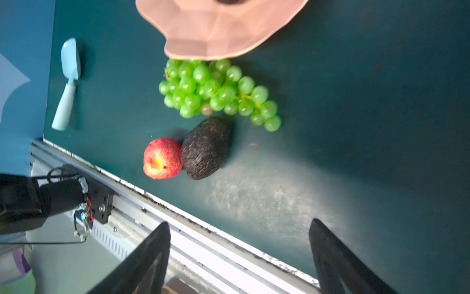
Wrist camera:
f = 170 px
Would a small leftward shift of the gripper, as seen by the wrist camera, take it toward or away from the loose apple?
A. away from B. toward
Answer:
B.
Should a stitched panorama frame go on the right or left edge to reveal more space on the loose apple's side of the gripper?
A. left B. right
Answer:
A.
